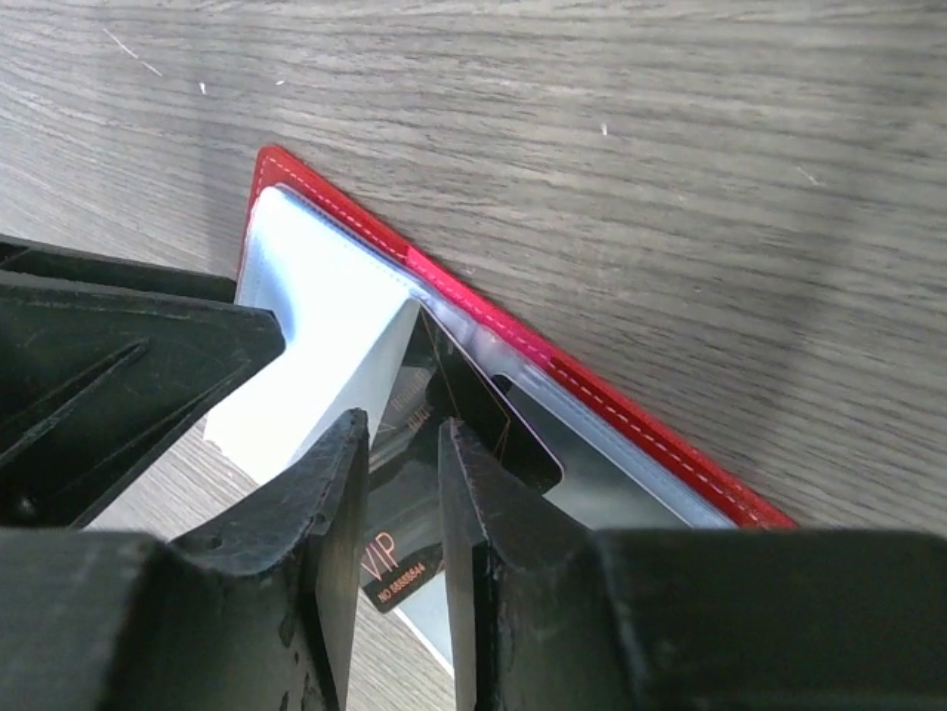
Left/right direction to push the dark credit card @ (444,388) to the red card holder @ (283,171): left.
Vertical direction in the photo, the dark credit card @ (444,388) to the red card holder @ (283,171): up.
